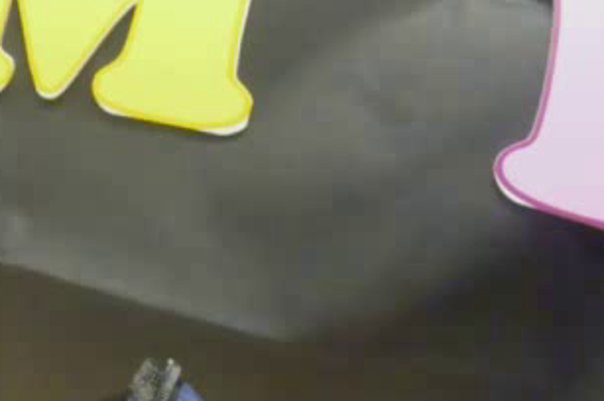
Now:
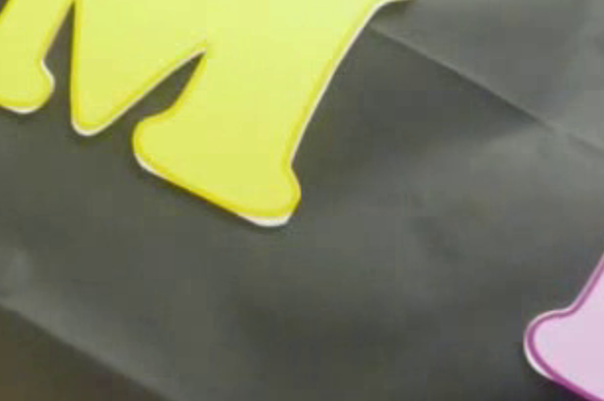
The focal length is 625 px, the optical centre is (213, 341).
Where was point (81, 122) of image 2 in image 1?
[44, 88]
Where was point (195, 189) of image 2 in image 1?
[158, 119]
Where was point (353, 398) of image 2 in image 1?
[354, 274]
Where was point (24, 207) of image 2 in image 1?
[10, 172]
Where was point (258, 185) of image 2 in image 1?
[212, 102]
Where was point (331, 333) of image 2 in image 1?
[315, 216]
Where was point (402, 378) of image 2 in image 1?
[394, 244]
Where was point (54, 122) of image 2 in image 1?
[20, 95]
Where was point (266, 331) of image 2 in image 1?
[255, 229]
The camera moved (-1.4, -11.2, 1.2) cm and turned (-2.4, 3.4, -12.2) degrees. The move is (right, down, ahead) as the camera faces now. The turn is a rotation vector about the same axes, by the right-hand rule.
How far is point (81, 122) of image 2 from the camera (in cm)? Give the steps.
In image 1: (44, 88)
Lens distortion: too large to triangulate
Estimated depth ≈ 49.9 cm
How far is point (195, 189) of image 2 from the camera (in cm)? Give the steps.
In image 1: (158, 119)
Lens distortion: too large to triangulate
Estimated depth ≈ 49.0 cm
